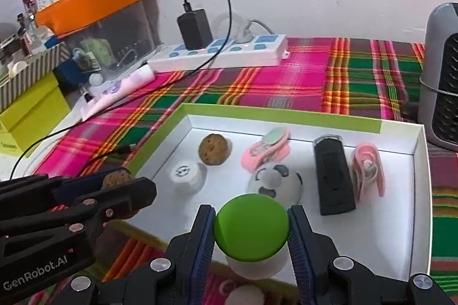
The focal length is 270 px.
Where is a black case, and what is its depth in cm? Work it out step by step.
Location: (331, 178)
Edges: (316, 176), (351, 173)
Apparent span = √((351 - 316)² + (176 - 173)²) = 35 px
Real span ≈ 2.6 cm
Depth = focal length · real span / apparent span = 270 · 2.6 / 35 = 20.1 cm
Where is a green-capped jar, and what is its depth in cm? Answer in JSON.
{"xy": [252, 237], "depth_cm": 10.8}
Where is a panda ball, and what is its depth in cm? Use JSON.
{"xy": [276, 182], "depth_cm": 19.5}
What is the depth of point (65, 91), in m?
0.53
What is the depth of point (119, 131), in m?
0.34
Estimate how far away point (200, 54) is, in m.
0.43
